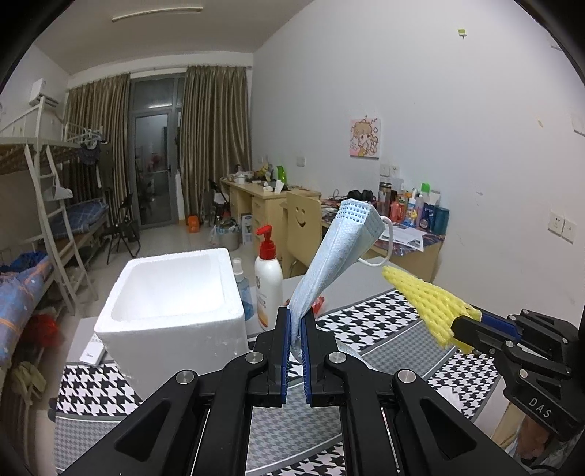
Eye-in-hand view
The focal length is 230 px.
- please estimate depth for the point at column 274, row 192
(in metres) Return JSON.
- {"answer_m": 1.928}
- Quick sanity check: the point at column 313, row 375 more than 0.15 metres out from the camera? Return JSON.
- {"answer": false}
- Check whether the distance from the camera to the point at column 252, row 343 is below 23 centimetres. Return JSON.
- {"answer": false}
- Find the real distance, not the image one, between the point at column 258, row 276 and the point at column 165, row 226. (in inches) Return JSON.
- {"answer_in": 148.4}
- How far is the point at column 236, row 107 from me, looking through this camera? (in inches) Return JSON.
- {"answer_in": 121.3}
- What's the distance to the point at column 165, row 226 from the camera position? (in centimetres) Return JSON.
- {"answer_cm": 340.6}
